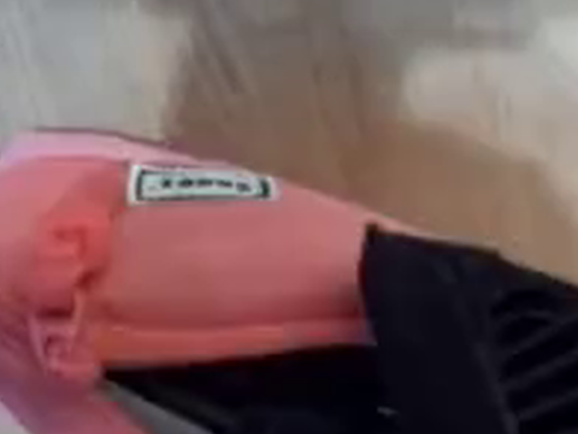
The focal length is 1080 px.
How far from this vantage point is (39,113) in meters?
0.297

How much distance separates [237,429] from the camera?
0.229 m

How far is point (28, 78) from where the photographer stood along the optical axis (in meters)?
0.294

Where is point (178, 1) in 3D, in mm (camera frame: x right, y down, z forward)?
(-30, -59, 292)

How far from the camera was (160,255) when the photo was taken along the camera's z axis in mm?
230

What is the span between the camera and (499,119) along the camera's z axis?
0.306 metres

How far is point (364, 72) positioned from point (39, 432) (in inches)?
5.23

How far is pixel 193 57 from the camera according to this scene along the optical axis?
0.971 ft

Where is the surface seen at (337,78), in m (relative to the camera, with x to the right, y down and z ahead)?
(0.013, -0.038, 0.300)

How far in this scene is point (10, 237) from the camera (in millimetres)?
236

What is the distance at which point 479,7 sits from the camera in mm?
298

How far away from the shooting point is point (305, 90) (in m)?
0.300

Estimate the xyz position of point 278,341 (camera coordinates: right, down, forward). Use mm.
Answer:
(-3, 26, 228)
